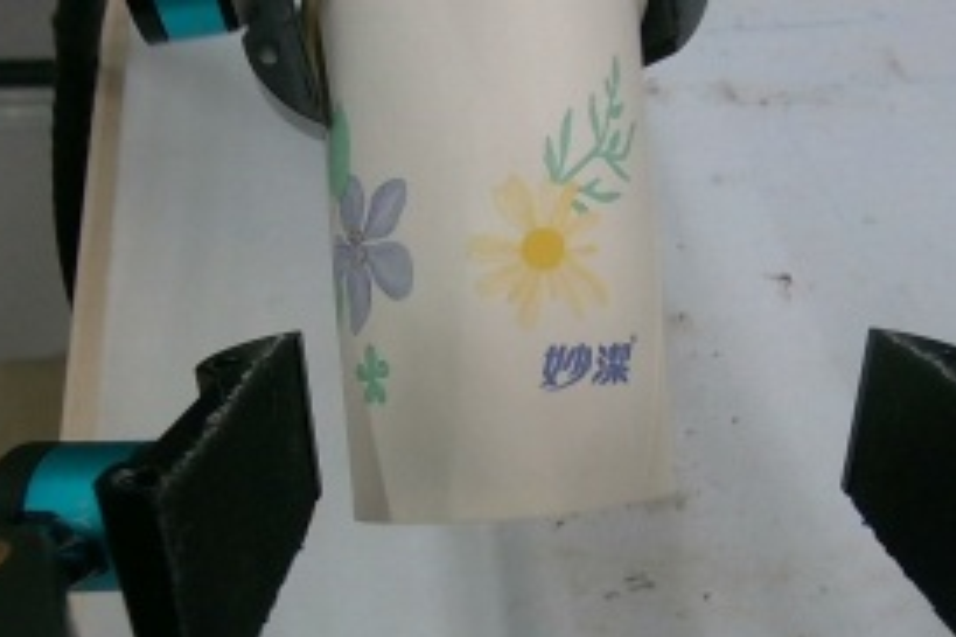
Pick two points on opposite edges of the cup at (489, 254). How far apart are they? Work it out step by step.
True size ≈ 4.6 cm
Edges: (333, 265), (651, 244)
Size in pixels = sqrt((651 - 333)^2 + (265 - 244)^2) = 319 px
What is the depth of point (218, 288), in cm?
28.3
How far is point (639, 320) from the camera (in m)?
0.101
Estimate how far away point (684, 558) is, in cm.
23.8
